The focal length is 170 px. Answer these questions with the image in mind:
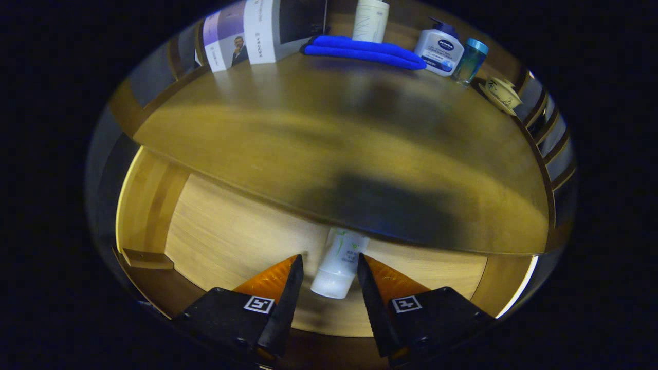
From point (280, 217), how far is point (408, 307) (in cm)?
15.8

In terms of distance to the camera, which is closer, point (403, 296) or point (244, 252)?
point (403, 296)

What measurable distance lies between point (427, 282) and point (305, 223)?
17.5 centimetres

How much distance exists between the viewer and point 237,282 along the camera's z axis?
153 mm

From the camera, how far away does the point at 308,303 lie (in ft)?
0.49

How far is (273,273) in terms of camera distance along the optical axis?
0.11m

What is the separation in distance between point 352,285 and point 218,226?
17.9 centimetres

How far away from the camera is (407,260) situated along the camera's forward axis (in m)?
0.17

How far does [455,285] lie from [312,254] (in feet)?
0.68

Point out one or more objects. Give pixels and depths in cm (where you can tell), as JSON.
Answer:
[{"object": "white tube", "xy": [336, 264], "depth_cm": 14.1}, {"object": "drawer", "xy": [226, 241], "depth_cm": 16.7}, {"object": "folded blue cloth", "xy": [363, 52]}, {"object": "white pump bottle", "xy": [440, 52]}, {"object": "small teal bottle", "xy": [471, 61]}]

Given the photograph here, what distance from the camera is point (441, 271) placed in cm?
16.0

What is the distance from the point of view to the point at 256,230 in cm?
17.4

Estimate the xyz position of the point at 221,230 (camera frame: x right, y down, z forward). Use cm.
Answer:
(-13.8, 5.5, 17.0)

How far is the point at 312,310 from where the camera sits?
0.15 m

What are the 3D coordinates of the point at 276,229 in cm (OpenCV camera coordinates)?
(-6.3, 4.8, 17.5)

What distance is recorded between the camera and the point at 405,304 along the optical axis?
0.06 metres

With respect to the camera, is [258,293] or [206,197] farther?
[206,197]

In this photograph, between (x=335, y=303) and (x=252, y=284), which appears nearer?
(x=252, y=284)
